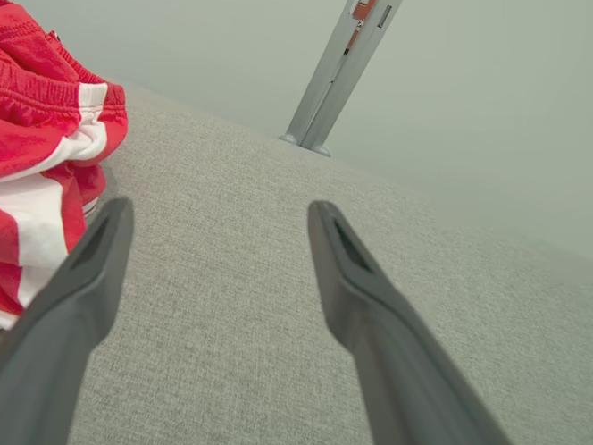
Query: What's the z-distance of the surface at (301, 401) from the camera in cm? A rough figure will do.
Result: approximately 23 centimeters
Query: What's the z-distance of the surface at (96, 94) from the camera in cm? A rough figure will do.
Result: approximately 23 centimeters
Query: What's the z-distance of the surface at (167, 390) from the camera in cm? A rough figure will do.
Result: approximately 20 centimeters
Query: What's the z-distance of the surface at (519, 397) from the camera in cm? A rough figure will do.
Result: approximately 31 centimeters
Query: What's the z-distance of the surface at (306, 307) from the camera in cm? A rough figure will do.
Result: approximately 28 centimeters
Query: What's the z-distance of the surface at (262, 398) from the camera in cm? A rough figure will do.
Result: approximately 22 centimeters
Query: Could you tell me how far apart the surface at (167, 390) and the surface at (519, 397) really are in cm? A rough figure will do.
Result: approximately 22 centimeters
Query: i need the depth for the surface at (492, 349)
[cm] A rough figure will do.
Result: approximately 33 centimeters
